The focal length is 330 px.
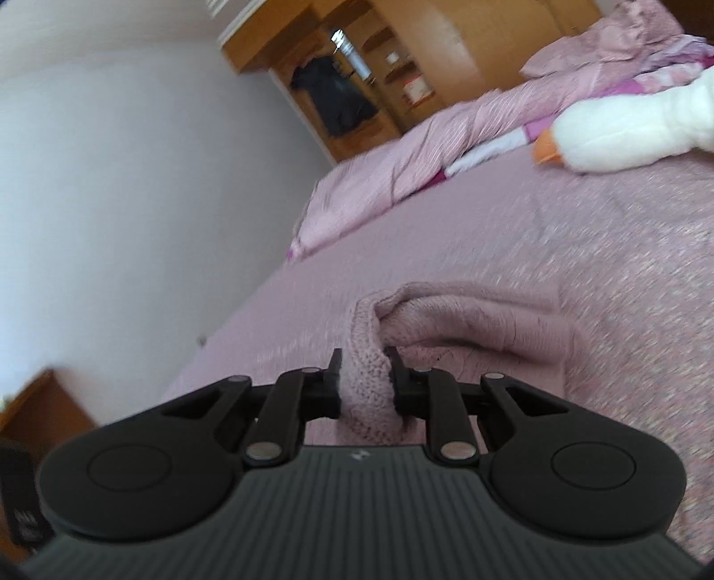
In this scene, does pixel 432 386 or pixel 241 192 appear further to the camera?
pixel 241 192

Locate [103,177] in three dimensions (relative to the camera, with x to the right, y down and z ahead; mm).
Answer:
(-1611, -628, 1529)

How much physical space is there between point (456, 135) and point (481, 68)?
175.0cm

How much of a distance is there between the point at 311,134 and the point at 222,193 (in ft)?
5.10

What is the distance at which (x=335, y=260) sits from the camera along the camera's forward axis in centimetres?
88.1

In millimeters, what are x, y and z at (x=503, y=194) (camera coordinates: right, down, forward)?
(278, -166, 603)

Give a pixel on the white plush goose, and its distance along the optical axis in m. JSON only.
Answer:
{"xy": [625, 130], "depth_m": 0.328}

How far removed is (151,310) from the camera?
1.64 meters

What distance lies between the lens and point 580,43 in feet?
2.60

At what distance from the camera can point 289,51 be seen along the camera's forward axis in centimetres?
291.3

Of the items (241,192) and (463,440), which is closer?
(463,440)

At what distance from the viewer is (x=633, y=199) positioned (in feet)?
1.02

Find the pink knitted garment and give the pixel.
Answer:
(469, 326)

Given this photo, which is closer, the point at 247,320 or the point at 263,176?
the point at 247,320

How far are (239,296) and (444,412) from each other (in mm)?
2260

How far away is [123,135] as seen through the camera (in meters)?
1.67

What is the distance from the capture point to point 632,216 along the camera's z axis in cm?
28.9

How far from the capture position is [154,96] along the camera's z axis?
192.2cm

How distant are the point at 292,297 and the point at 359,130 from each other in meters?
2.84
